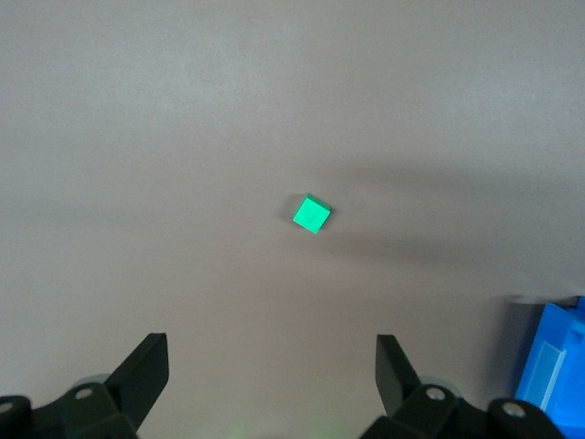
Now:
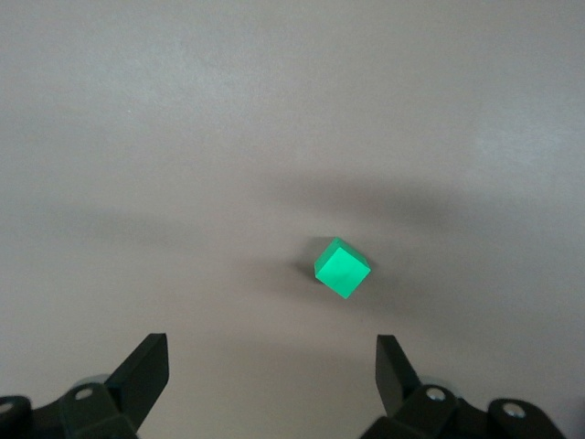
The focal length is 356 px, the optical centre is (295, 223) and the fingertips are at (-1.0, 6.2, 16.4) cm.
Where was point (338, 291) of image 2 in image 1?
[309, 228]
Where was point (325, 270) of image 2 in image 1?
[299, 215]
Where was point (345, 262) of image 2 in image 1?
[312, 208]
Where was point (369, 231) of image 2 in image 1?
[332, 187]
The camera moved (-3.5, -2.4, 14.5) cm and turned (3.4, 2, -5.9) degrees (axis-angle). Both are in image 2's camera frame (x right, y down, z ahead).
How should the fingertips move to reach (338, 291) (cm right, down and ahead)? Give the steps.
Same point in image 1: (309, 228)
Lens distortion: small
Corrected for the turn = (309, 228) rotated by (-3.4, -2, 5.9) degrees = (295, 250)
Shift in x = 295 - 338 = -43 px
Pixels from centre = 295 - 295 = 0 px
Depth = (focal length × move right - pixels from centre × move ahead) / shift = (356 × (-3.5) - 0 × 14.5) / (-43) = (-1246 - 0) / (-43) = -1246 / (-43) = 29.0 cm
Right of the camera = (x - centre x) × depth / focal length = (338 - 295) × 29.0 / 356 = 3.5 cm
Down from the camera = (y - centre y) × depth / focal length = (291 - 223) × 29.0 / 356 = 5.5 cm
From the fingertips = (right, down, depth) - fingertips = (3.5, 5.5, 29.0) - (-1.0, 6.2, 16.4) = (4.5, -0.7, 12.6) cm
Between the fingers? no
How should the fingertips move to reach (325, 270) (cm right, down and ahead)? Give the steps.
Same point in image 1: (299, 215)
Lens distortion: small
Corrected for the turn = (299, 215) rotated by (-3.4, -2, 5.9) degrees = (286, 236)
Shift in x = 286 - 325 = -39 px
Pixels from centre = 286 - 295 = -9 px
Depth = (focal length × move right - pixels from centre × move ahead) / shift = (356 × (-3.5) - (-9) × 14.5) / (-39) = (-1246 - (-130.5)) / (-39) = -1115.5 / (-39) = 28.6 cm
Right of the camera = (x - centre x) × depth / focal length = (325 - 295) × 28.6 / 356 = 2.4 cm
Down from the camera = (y - centre y) × depth / focal length = (270 - 223) × 28.6 / 356 = 3.8 cm
From the fingertips = (right, down, depth) - fingertips = (2.4, 3.8, 28.6) - (-1.0, 6.2, 16.4) = (3.4, -2.4, 12.2) cm
Between the fingers? no
